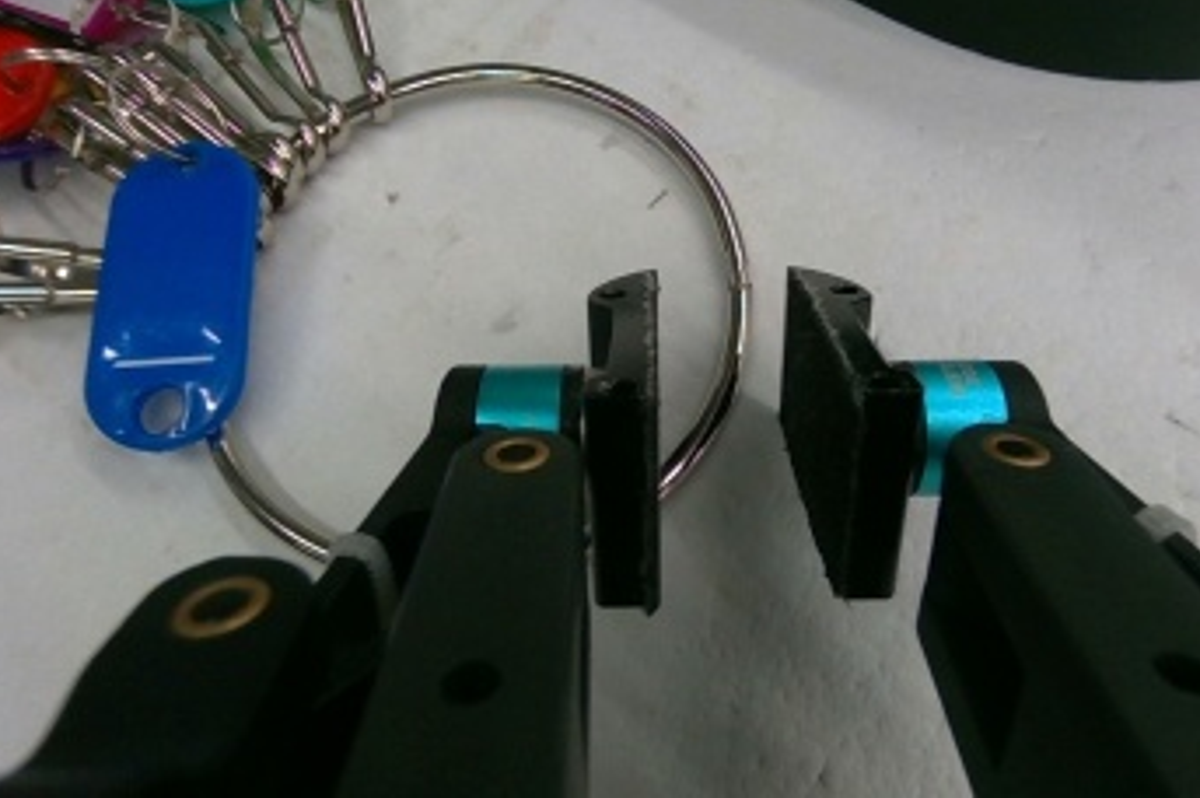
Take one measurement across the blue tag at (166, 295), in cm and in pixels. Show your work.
Physical span ≈ 2.1 cm
Edge pixels: (98, 289), (248, 304)
Span in pixels = √((248 - 98)² + (304 - 289)²) = 151 px
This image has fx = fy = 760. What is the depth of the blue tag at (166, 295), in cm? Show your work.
Distance from the camera = focal length · physical span / span in pixels = 760 · 2.1 / 151 = 10.6 cm
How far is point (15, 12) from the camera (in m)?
0.12
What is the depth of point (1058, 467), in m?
0.06
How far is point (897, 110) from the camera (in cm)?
13.3
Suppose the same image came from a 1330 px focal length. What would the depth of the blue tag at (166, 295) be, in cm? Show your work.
Distance from the camera = focal length · physical span / span in pixels = 1330 · 2.1 / 151 = 18.5 cm
